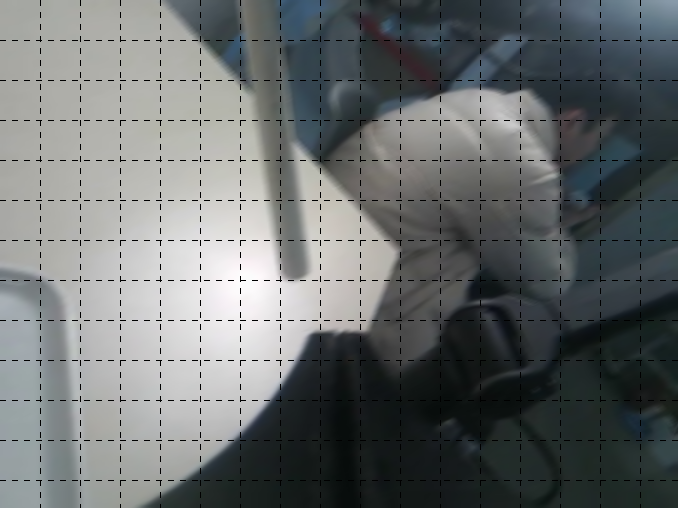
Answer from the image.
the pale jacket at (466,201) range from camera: 1.052 m
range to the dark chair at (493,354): 0.474 m
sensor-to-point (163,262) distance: 0.482 m
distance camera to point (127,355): 0.391 m
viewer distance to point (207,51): 0.904 m
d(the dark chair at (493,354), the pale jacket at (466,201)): 0.613 m
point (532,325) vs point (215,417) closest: point (215,417)
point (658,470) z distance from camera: 3.451 m
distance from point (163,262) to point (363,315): 0.295 m
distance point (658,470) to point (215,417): 4.020 m
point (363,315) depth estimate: 0.687 m
